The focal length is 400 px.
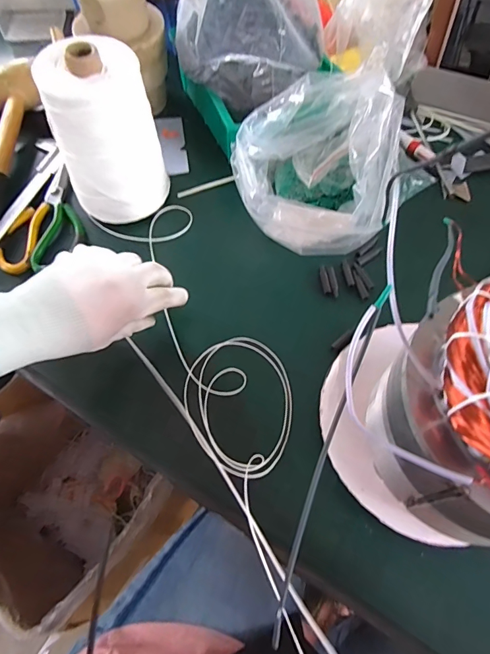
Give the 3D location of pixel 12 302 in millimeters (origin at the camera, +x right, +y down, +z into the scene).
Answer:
(-185, -19, 321)

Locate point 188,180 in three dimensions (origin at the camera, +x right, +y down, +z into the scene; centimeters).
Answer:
(-7.5, -19.4, 53.9)

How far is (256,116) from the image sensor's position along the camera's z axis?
0.44 m

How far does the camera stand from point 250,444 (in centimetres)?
36.9

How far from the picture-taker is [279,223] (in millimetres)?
458

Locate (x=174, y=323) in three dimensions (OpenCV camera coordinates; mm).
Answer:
(-76, -3, 431)

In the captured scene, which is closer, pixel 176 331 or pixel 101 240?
pixel 176 331

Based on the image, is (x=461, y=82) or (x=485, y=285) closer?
(x=485, y=285)

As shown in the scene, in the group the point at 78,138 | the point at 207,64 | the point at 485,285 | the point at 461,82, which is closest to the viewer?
the point at 485,285

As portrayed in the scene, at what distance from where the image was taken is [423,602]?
0.31 m

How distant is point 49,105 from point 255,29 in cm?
27.9

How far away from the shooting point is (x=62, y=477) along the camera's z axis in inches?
37.56

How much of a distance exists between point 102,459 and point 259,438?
28.63 inches

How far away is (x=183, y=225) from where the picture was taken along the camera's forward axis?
0.51 m

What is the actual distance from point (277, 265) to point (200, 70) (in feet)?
0.85

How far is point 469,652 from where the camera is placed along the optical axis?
0.976ft

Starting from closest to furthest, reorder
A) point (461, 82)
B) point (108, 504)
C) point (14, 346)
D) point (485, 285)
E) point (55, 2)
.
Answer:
point (485, 285) → point (14, 346) → point (461, 82) → point (55, 2) → point (108, 504)

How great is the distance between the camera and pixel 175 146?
1.890ft

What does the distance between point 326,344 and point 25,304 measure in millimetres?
280

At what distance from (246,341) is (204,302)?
0.07m

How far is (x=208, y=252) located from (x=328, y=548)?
0.34 meters

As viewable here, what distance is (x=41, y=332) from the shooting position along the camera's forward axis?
32.3 cm

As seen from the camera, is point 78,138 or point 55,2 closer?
point 78,138
